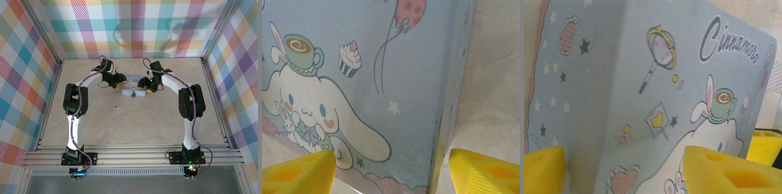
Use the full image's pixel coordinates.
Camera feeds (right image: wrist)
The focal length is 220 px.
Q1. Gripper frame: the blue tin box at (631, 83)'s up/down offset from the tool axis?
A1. The blue tin box at (631, 83) is 3.4 centimetres up.

